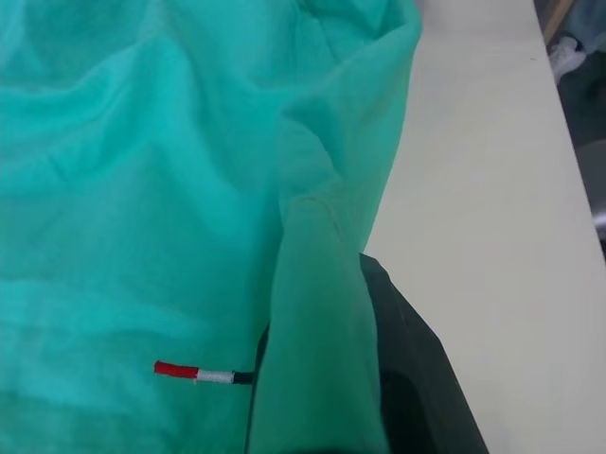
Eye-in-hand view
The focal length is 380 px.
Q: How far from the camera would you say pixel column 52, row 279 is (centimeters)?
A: about 12.4 centimeters
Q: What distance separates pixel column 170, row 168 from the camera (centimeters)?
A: about 13.8 centimeters
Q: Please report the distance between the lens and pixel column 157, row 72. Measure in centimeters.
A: about 14.8 centimeters
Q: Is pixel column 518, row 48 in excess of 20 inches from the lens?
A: no
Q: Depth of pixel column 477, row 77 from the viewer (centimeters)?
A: about 19.8 centimeters
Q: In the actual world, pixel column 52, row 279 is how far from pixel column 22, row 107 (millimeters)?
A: about 82 millimeters
